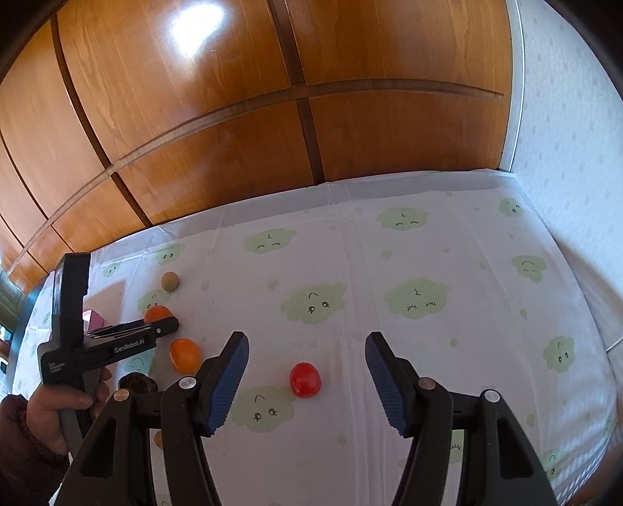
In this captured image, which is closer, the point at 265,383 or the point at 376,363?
the point at 376,363

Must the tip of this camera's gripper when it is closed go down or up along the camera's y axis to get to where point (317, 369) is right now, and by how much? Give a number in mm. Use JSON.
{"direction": "down", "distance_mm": 52}

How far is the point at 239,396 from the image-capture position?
0.200 m

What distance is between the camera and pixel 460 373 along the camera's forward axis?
6.73 inches

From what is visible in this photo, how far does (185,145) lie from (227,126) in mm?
82

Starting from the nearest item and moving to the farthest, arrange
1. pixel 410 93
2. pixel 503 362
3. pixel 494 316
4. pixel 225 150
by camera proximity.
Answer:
pixel 503 362, pixel 494 316, pixel 410 93, pixel 225 150

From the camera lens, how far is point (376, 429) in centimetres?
16.1

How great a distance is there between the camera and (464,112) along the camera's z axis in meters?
0.269

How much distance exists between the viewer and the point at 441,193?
316 mm

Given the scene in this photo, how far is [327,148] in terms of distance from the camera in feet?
1.139

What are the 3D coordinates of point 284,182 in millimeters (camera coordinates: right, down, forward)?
(-38, -155, 397)

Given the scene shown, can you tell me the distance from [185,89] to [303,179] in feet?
0.834

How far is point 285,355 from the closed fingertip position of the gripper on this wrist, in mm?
102

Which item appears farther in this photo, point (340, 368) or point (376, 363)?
point (340, 368)

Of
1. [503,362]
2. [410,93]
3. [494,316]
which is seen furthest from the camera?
[410,93]

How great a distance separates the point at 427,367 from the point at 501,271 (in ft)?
0.514

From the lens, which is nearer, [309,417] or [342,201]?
[309,417]

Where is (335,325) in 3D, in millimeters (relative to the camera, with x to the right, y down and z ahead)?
(28, 52, 228)

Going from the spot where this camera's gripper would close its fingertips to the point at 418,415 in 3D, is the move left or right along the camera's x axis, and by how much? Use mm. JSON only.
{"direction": "right", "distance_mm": 34}

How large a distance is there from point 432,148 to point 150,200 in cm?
54.5

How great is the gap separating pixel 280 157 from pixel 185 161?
0.168m

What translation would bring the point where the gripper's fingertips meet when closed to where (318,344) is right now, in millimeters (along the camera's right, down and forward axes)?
(10, 32, 90)

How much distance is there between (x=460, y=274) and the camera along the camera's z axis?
23.2 cm

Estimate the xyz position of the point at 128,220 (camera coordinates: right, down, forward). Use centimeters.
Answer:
(-40.7, -11.8, 42.8)

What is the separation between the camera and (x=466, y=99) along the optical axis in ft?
0.816

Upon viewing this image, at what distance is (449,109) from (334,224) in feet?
0.934

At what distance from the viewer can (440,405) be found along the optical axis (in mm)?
59
